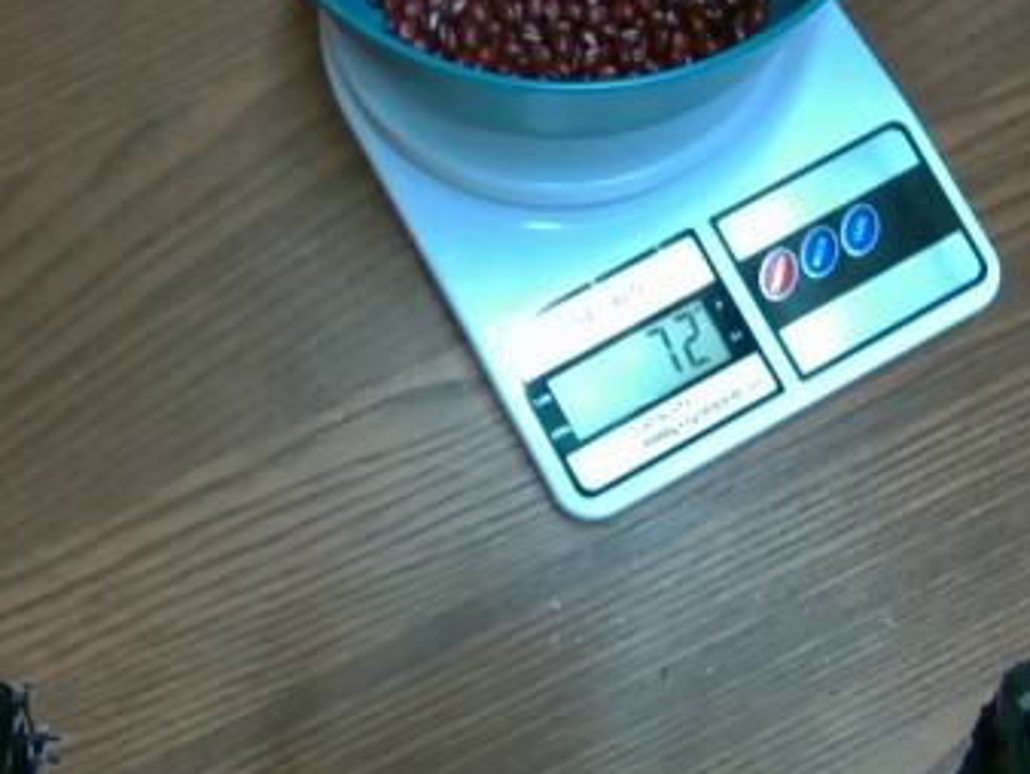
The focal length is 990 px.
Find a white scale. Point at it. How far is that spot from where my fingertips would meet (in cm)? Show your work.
Where the fingertips would meet: at (508, 739), depth ≈ 9.5 cm
White scale: at (699, 263), depth ≈ 29.5 cm
Ahead = object depth - fingertip depth = 29.5 - 9.5 = 20.0 cm
Right of the fingertips ≈ 5.5 cm
Down from the fingertips ≈ -7.1 cm
Straight-line distance = √(ahead² + right² + down²) = √(20.0² + 5.5² + (-7.1)²) = 21.9 cm
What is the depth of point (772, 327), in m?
0.294
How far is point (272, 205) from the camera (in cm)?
32.5
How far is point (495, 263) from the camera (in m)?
0.295
